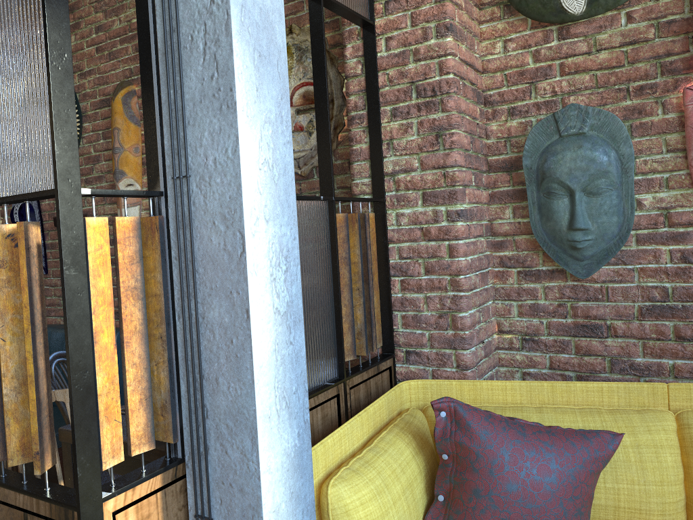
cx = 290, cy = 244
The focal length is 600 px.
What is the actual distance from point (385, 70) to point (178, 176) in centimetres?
126

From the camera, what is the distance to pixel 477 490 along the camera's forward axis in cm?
163

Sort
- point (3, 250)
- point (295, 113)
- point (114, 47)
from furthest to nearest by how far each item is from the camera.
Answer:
point (114, 47)
point (295, 113)
point (3, 250)

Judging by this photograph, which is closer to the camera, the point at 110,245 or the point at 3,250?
the point at 3,250

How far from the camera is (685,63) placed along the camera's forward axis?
79.6 inches

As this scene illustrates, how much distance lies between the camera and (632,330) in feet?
7.05

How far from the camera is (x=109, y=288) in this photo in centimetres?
121

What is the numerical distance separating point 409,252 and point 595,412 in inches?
31.5

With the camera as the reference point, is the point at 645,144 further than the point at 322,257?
Yes

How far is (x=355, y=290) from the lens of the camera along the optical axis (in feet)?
6.87

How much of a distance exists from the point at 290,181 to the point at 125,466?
3.49 feet

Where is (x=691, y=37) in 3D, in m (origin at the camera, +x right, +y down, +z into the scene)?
(1.36, -0.70, 2.02)

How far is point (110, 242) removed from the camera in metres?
3.71

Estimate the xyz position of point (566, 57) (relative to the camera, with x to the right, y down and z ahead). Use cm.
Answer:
(103, -70, 223)

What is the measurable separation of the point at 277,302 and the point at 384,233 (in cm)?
108

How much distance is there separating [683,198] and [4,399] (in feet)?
7.07

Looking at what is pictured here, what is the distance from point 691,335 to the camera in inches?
80.7

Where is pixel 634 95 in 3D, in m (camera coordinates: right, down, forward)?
(1.22, -0.53, 2.11)

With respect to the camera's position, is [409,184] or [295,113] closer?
[409,184]

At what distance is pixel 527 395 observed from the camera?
203 cm

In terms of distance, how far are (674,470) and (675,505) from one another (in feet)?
0.32

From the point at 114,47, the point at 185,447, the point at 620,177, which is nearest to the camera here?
the point at 185,447

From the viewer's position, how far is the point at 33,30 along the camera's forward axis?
3.77 ft
